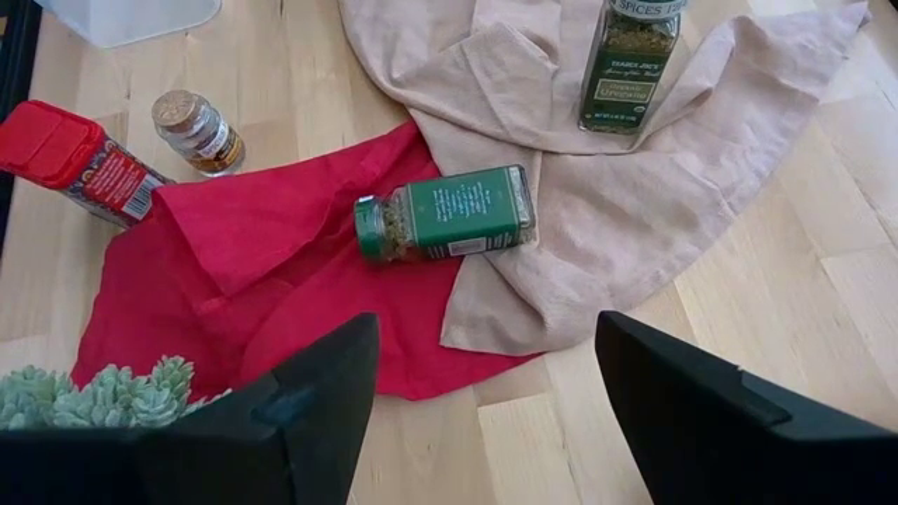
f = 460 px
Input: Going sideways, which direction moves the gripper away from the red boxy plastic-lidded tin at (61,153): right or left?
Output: right
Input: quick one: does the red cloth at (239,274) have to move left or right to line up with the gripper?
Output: right
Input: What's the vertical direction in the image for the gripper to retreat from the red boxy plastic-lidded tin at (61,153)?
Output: down
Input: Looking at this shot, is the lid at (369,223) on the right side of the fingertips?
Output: no
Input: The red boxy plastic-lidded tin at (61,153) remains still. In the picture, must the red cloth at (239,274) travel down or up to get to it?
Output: up
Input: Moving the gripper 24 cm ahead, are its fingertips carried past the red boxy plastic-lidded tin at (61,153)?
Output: yes
